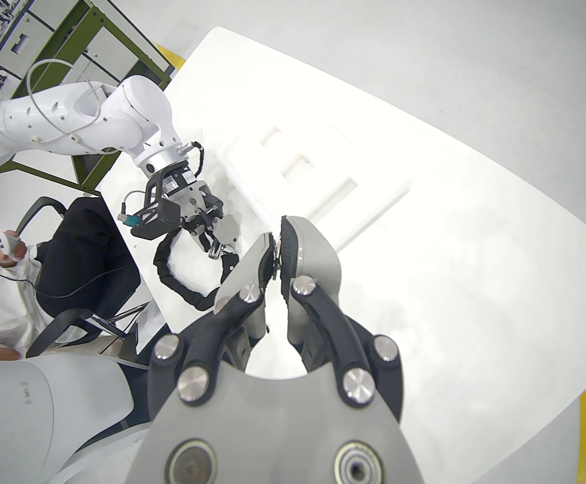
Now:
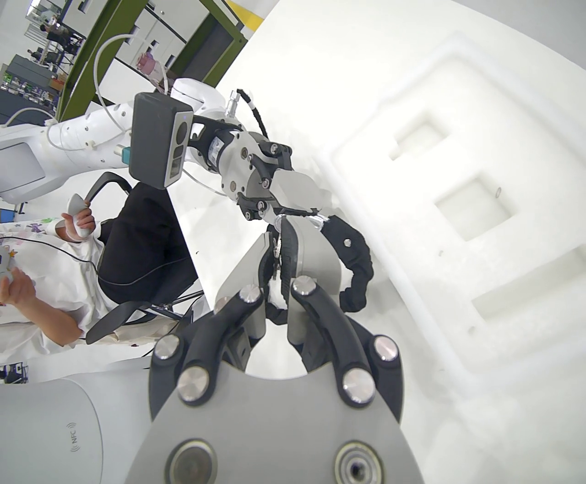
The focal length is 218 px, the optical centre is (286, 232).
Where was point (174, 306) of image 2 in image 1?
[115, 322]
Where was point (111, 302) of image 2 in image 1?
[50, 318]
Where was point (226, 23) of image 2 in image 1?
[154, 69]
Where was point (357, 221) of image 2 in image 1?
[241, 188]
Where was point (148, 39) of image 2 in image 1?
[81, 78]
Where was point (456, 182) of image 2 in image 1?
[291, 158]
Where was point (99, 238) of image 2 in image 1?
[35, 258]
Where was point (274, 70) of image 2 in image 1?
[190, 103]
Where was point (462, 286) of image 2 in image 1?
[298, 212]
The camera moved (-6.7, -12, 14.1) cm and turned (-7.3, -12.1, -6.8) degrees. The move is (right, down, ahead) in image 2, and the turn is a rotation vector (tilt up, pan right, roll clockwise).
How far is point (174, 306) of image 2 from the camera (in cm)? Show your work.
In image 1: (115, 322)
Lens distortion: too large to triangulate
Depth by eye: about 86.3 cm
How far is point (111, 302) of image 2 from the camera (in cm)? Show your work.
In image 1: (50, 318)
Lens distortion: too large to triangulate
Depth by eye: about 66.5 cm
